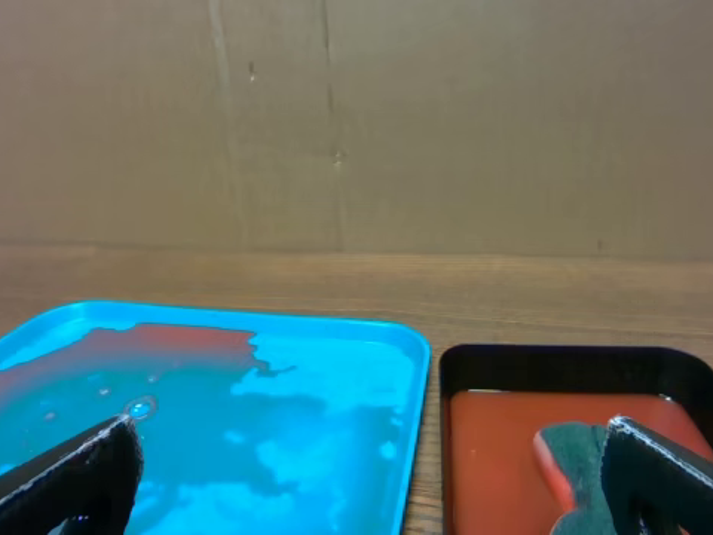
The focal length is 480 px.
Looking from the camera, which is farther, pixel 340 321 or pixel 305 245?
pixel 305 245

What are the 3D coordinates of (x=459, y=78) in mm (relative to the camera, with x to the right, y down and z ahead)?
(119, -218, 550)

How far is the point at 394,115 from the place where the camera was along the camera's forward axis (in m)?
0.583

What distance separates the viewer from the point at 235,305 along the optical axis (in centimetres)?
54.1

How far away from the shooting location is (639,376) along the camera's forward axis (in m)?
0.354

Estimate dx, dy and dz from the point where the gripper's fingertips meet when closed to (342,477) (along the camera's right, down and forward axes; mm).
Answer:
(-11, 102, 218)

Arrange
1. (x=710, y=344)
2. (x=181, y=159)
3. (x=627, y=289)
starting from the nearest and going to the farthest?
(x=710, y=344) → (x=627, y=289) → (x=181, y=159)

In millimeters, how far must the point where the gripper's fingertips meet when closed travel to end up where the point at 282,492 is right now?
241

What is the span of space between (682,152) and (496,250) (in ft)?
0.766

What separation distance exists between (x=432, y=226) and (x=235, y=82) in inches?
12.25

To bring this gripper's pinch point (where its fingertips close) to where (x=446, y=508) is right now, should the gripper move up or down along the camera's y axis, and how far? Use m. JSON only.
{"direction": "down", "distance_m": 0.101}

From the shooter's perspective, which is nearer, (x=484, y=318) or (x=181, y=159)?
(x=484, y=318)

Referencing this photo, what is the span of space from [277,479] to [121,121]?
55.9 cm

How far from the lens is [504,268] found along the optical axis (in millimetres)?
586

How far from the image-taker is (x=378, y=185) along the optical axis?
623 millimetres

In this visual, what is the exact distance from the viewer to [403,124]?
58.5cm

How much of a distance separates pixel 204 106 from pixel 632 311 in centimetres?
56.2

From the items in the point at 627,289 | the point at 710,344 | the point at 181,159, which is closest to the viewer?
the point at 710,344

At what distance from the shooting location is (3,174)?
0.746m

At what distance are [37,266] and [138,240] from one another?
0.136 m

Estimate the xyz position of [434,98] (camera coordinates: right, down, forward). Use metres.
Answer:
(0.092, -0.199, 0.565)

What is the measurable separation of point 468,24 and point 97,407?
1.718 feet

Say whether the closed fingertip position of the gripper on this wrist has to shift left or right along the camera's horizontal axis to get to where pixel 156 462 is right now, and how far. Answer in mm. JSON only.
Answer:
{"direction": "left", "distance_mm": 140}

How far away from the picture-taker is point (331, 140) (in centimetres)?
61.3

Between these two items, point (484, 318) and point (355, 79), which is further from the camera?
point (355, 79)

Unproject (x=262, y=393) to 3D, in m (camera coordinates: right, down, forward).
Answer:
(-0.077, 0.102, 0.395)

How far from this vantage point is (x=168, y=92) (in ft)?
2.083
